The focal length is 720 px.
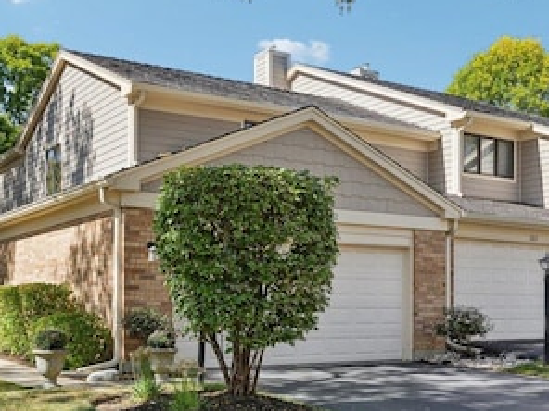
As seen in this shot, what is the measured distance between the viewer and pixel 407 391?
9918mm

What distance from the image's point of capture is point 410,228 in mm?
13506

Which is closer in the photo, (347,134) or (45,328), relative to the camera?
(45,328)

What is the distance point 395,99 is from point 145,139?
8.32 meters

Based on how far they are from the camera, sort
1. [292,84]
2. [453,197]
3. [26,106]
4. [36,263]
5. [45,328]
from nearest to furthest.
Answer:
[45,328] → [36,263] → [453,197] → [292,84] → [26,106]

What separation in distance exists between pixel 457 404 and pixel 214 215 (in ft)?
13.5

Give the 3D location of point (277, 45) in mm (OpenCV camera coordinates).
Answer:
(93, -4874, 22183)

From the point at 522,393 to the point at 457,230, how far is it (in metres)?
5.79

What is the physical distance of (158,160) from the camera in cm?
1135

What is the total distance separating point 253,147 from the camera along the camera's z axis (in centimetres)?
1225

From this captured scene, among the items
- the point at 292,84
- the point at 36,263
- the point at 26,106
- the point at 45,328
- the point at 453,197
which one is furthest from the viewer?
the point at 26,106

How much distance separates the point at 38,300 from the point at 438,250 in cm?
748

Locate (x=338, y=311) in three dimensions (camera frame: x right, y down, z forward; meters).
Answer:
(1.15, 1.91, 12.79)

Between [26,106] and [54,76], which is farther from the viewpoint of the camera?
[26,106]

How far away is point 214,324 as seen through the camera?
24.6 ft

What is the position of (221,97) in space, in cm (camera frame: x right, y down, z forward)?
(-107, -220, 1477)

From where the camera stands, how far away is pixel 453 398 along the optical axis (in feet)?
31.0

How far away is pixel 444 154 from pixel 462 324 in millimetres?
6462

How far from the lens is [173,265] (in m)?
7.77

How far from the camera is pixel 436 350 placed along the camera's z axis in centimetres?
1353

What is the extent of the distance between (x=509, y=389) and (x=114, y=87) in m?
9.32

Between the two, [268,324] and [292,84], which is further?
[292,84]

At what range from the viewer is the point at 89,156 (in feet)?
50.8
